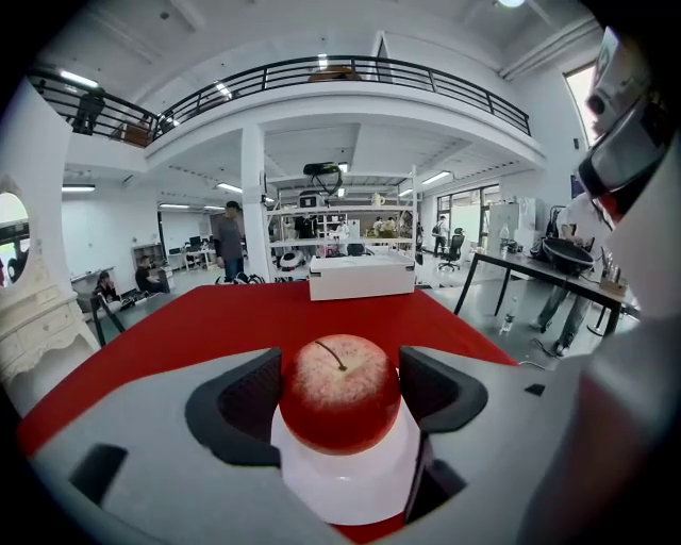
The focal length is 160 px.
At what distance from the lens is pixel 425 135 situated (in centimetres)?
217.1

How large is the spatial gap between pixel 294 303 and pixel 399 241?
1.940 meters

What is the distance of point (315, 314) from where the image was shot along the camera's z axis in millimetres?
307

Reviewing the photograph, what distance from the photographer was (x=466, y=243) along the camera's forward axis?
4.622 meters

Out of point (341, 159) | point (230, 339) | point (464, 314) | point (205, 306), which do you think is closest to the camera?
point (230, 339)

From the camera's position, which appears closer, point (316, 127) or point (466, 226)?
point (316, 127)

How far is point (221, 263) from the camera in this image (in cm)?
211.0

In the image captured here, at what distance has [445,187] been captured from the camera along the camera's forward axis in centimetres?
477.2

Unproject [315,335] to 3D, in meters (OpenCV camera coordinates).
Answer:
(-0.041, 0.105, 0.243)

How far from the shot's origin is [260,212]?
72.39 inches

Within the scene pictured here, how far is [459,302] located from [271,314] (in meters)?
1.507

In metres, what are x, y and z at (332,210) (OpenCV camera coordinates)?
(-0.107, -0.738, 1.897)

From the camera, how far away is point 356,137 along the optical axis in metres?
2.355

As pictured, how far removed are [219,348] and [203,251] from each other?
21.141 ft

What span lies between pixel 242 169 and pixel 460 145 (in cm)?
364.8

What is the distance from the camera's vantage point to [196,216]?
4.481 m

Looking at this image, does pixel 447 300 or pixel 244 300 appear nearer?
pixel 244 300

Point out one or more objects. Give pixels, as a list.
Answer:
- apple [342, 392]
- plate [346, 483]
